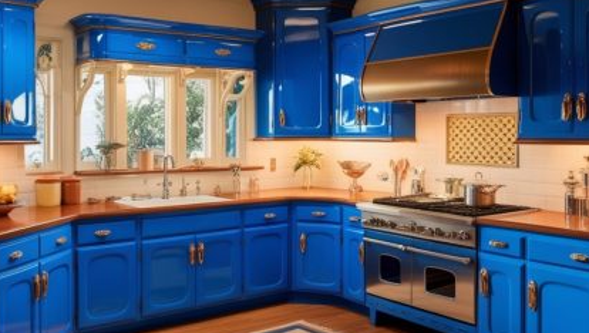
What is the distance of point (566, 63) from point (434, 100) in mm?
1103

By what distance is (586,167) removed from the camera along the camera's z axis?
156 inches

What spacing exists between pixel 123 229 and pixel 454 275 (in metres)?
2.13

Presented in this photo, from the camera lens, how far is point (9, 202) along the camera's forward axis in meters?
3.76

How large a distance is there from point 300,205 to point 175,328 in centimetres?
135

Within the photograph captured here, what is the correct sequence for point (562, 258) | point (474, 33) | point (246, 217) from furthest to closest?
point (246, 217) > point (474, 33) > point (562, 258)

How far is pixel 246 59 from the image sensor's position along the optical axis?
5.32m

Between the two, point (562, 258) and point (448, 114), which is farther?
point (448, 114)

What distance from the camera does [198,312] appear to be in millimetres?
4676

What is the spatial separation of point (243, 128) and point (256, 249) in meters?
1.16

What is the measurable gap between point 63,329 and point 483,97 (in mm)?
2986

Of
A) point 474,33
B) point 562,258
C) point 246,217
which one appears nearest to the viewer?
point 562,258

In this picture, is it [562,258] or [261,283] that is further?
[261,283]

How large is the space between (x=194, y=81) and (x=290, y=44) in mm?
858

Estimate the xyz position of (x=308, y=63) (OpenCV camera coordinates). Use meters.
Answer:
(0.11, -0.85, 5.36)

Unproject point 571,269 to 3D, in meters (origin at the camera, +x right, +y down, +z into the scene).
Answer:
(1.43, 0.54, 3.46)

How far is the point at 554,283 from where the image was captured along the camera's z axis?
3.54m

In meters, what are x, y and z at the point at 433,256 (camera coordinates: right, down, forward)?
(0.87, 0.57, 4.13)

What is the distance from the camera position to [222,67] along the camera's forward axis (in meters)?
5.18

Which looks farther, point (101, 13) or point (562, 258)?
point (101, 13)

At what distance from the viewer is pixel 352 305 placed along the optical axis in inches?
197

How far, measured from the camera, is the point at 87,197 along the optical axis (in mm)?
4696

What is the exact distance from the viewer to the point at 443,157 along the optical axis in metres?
4.85
